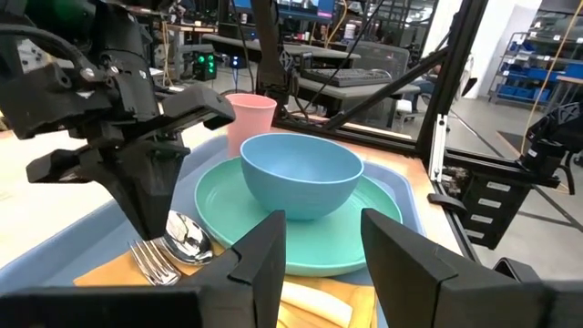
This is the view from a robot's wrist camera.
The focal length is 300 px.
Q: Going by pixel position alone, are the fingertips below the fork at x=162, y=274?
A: no
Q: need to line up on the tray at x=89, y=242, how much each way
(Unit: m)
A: left by 0.211 and down by 0.112
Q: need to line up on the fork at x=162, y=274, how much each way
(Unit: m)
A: left by 0.126 and down by 0.121
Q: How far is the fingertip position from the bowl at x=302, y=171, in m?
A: 0.312
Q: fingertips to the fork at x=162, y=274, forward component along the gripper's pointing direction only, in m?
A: 0.113
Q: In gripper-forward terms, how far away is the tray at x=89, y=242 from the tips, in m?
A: 0.147
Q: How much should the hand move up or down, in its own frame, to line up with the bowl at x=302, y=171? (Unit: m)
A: down by 0.094
